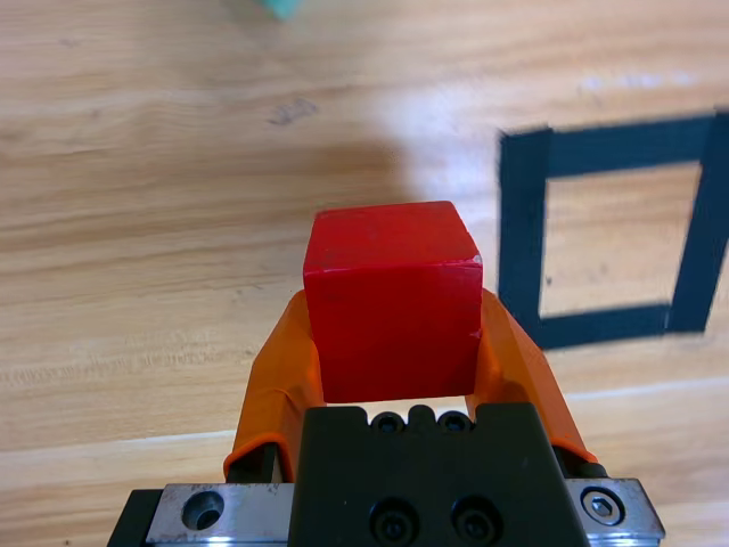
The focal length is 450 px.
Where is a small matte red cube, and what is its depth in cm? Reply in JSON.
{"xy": [393, 272], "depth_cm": 9.8}
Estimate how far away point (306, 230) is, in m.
0.183
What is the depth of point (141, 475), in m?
0.234
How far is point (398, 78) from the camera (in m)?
0.160
